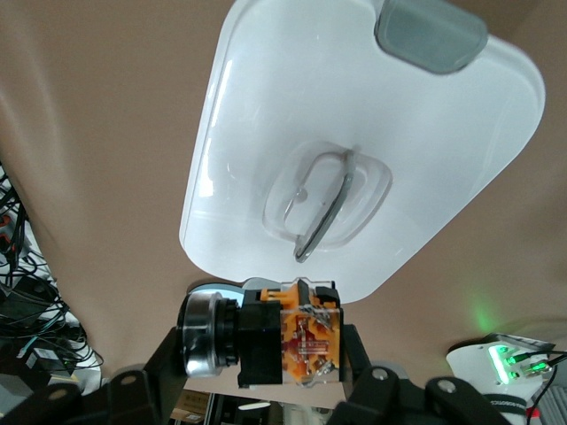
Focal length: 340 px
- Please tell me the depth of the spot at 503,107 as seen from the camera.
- 23.0 cm
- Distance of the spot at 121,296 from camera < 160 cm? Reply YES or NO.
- YES
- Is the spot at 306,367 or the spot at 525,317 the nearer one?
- The spot at 306,367
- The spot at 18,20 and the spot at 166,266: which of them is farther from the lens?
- The spot at 166,266
